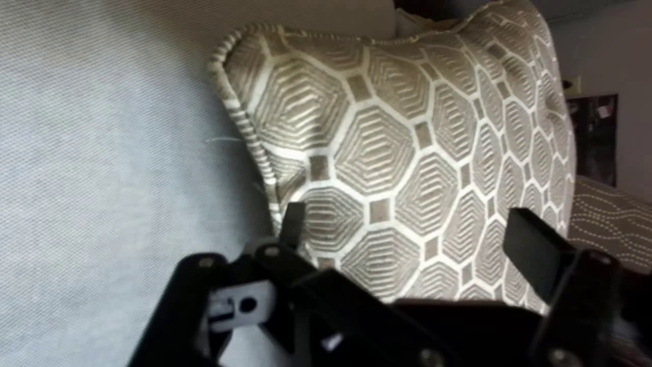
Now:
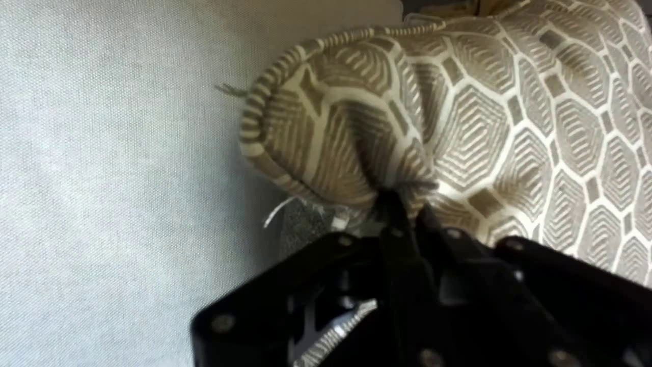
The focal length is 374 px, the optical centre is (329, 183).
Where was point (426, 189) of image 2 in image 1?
moved
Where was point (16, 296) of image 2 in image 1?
[83, 192]
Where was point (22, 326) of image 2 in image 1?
[83, 228]
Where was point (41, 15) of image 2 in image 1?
out of view
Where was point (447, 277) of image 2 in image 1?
on the gripper
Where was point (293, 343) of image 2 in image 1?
on the gripper
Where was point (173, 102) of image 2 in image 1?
hidden
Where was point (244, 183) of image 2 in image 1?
hidden
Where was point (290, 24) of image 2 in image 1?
out of view
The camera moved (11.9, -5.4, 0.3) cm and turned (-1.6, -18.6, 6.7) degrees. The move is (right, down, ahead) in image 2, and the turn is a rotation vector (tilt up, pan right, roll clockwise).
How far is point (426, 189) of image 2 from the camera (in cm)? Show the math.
Same point in image 1: it moved, so can't triangulate
Depth: about 14.9 cm
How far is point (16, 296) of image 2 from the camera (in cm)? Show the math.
Same point in image 1: (83, 192)
Lens distortion: small
Corrected for the turn = (83, 192) rotated by (1.6, 18.6, -6.7) degrees = (232, 199)
Disparity in x = 232 - 16 = 216 px
Pixels from centre = 232 - 329 = -97 px
Depth = (focal length * move right - pixels from centre * move ahead) / disparity = (374 * 11.9 - (-97) * 0.3) / 216 = (4450.6 - (-29.1)) / 216 = 4479.7 / 216 = 20.7 cm
